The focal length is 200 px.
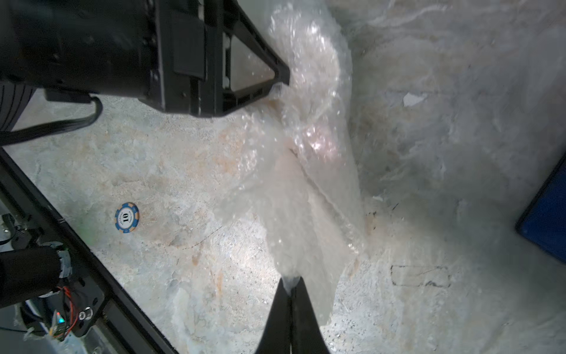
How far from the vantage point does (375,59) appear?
0.244 meters

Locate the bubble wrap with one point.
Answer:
[305, 189]

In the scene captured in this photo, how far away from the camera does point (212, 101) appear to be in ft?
0.396

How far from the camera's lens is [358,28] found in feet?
0.832

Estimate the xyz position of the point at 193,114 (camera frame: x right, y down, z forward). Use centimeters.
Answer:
(-5.6, -3.3, 11.8)

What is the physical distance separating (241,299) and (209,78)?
22.9 centimetres

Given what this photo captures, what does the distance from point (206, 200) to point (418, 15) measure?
341 millimetres

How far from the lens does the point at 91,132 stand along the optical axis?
1.042 feet

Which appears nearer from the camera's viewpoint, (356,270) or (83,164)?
(356,270)

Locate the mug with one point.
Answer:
(318, 139)

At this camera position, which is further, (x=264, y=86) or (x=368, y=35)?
(x=368, y=35)

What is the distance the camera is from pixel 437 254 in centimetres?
20.8

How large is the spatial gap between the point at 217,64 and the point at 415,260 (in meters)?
0.248

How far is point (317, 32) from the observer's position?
0.149 m

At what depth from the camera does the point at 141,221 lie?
27.9 cm

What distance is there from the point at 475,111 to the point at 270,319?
11.05 inches

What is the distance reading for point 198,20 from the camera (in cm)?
10.4

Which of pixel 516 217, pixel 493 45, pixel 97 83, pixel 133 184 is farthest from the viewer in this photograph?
pixel 133 184

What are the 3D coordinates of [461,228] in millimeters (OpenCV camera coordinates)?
(181, 52, 207)
